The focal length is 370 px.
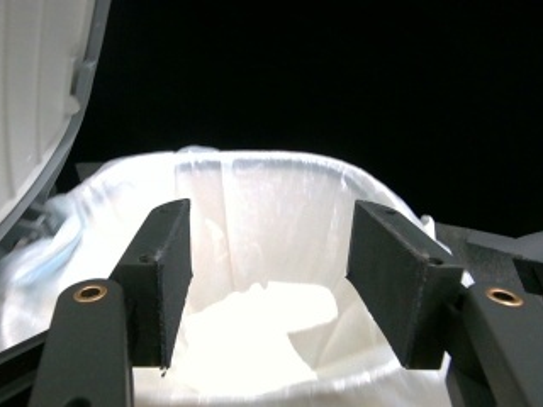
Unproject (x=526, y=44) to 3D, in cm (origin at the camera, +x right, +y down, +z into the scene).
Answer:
(63.7, -39.9, 97.9)

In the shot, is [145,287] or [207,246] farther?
[207,246]

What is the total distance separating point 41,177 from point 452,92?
1103 mm

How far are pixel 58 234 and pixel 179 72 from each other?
0.99 meters

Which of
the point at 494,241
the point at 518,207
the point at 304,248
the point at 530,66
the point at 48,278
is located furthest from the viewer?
the point at 494,241

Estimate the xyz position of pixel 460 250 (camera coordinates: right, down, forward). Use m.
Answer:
(0.755, 0.188, 1.547)

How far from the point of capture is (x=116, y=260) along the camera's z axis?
0.762 feet

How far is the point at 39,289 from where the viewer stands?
165 millimetres

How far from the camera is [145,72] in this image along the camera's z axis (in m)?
1.10

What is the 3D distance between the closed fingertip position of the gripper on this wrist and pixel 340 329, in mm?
145

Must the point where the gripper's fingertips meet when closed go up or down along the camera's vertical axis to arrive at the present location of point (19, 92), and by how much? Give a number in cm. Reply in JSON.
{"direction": "up", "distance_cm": 5.8}

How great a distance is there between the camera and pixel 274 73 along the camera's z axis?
104.6 centimetres

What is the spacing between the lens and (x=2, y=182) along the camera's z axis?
0.16 metres

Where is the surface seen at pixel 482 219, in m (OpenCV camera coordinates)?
(0.732, 0.056, 1.347)

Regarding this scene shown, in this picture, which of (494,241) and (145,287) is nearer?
(145,287)

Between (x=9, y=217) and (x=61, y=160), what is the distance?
61 millimetres

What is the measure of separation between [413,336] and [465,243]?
160.3 cm

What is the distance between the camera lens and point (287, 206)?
10.47 inches

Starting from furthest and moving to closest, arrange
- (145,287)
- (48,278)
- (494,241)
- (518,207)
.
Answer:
(494,241), (518,207), (48,278), (145,287)

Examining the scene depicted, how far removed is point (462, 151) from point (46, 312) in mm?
1242

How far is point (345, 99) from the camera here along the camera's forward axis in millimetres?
1079

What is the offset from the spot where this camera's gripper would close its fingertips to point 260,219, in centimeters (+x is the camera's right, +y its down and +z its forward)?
(-0.8, 0.4, 15.5)

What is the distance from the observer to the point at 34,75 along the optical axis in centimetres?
16.7

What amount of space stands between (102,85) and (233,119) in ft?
1.51

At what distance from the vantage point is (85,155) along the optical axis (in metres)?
1.40

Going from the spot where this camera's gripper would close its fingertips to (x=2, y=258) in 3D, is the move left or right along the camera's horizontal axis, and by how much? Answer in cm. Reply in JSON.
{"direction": "left", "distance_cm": 12.8}

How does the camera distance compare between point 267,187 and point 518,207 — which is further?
point 518,207
